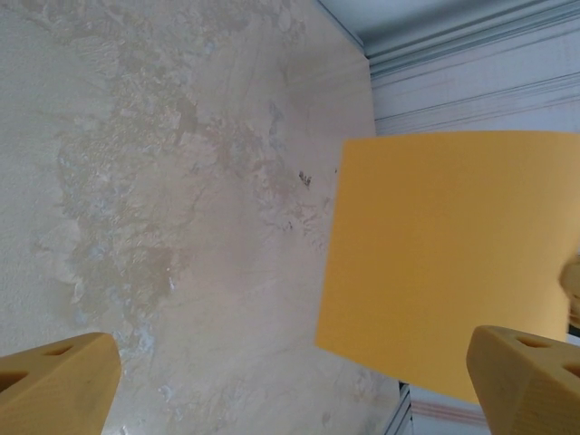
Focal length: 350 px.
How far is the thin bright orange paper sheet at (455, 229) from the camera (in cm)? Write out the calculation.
True size ≈ 17.8 cm
Endpoints: (433, 389), (470, 133)
Size in the image = √((470 - 433)² + (389 - 133)²) = 259 px
Depth = focal length · true size / size in the image = 350 · 17.8 / 259 = 24.1 cm
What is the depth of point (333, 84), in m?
0.568
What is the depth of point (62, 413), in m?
0.073
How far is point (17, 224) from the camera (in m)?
0.188
